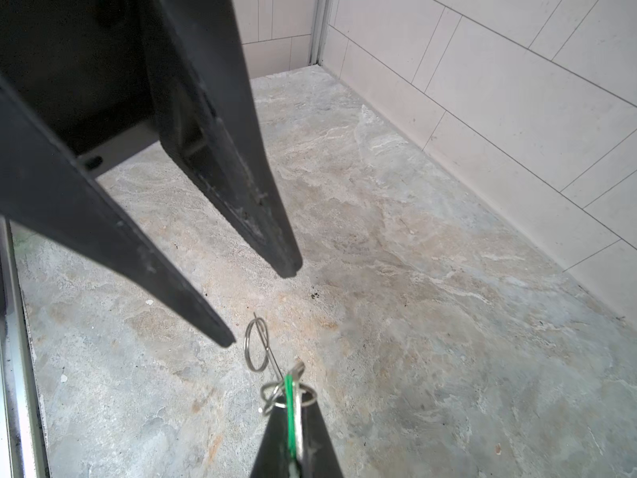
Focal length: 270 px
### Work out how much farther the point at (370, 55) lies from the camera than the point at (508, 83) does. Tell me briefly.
Approximately 6.9 inches.

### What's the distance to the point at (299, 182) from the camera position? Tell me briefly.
About 19.4 inches.

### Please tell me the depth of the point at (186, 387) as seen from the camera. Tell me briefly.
It's about 11.0 inches away.

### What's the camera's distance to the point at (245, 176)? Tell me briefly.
Roughly 2.8 inches from the viewpoint.

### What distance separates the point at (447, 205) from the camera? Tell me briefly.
About 20.9 inches from the camera.

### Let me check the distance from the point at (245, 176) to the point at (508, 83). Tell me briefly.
About 22.7 inches apart.

